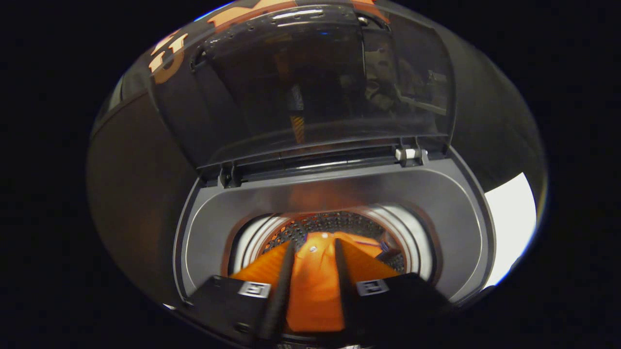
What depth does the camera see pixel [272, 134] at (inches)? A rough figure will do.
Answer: 7 in
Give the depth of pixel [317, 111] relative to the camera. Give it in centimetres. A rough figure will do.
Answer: 17 cm
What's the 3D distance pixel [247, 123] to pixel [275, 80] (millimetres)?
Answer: 73 mm
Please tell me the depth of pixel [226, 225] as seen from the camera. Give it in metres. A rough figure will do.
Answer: 0.21 m
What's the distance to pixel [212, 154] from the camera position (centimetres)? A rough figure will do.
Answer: 20 cm
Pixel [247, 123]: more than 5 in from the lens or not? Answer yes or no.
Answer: Yes
